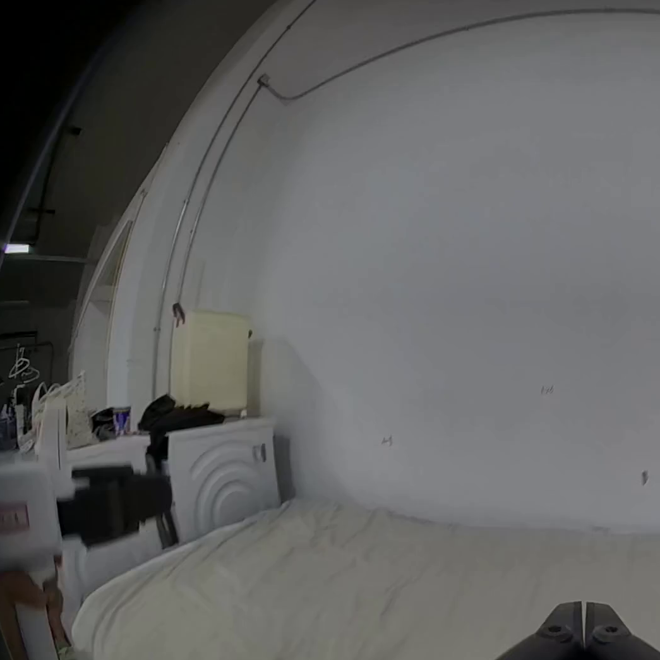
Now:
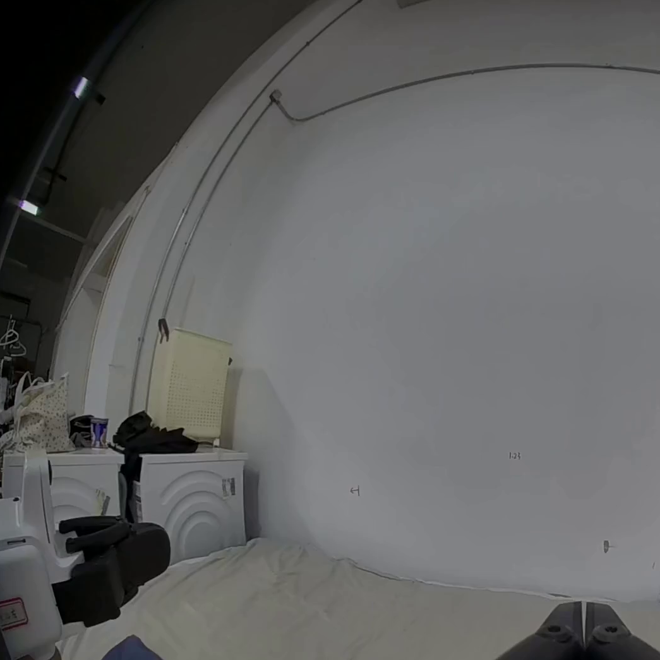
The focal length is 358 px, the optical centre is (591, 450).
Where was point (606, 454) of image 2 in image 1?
[640, 384]
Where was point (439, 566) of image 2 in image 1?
[476, 509]
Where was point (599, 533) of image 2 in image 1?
[637, 465]
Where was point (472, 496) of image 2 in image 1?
[506, 435]
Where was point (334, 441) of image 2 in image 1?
[363, 394]
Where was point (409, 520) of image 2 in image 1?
[444, 465]
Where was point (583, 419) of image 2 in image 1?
[615, 349]
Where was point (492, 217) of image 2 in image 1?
[506, 158]
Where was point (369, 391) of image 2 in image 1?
[395, 340]
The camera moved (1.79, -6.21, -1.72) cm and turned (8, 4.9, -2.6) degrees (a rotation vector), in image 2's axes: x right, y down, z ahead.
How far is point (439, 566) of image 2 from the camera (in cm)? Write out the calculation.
Match in image 1: (476, 509)
Lens distortion: too large to triangulate
Depth ≈ 120.2 cm
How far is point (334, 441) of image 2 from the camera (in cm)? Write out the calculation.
Match in image 1: (363, 394)
Lens distortion: too large to triangulate
Depth ≈ 120.9 cm
